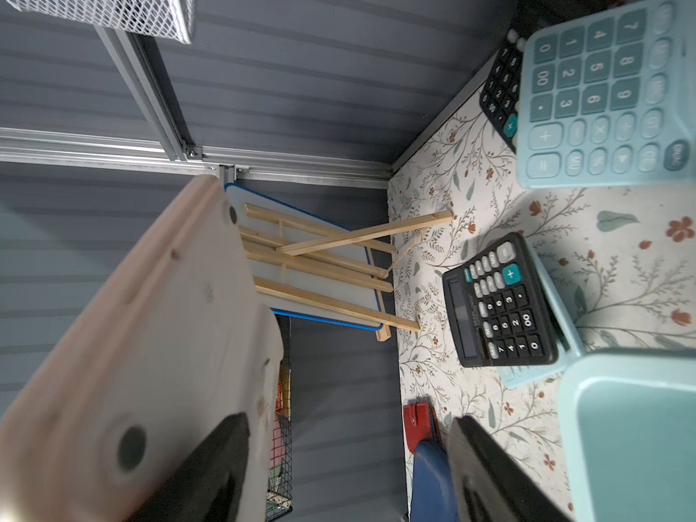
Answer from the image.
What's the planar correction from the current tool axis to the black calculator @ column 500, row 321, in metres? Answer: Right: 0.157 metres and down: 0.111 metres.
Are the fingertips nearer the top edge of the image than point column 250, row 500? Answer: Yes.
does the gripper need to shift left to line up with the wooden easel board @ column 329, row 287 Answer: Yes.
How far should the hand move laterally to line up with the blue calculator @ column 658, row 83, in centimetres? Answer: Right: 20.8 centimetres.
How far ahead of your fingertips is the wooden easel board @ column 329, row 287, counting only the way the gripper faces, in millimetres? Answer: 371 millimetres.
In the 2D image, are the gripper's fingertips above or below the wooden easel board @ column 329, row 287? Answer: Below.
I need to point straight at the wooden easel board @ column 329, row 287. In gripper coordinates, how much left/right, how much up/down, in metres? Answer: Left: 0.039 metres and down: 0.178 metres.
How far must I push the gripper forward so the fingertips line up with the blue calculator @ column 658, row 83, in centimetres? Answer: 17.3 centimetres.
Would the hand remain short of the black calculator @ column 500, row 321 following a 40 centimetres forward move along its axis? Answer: No.
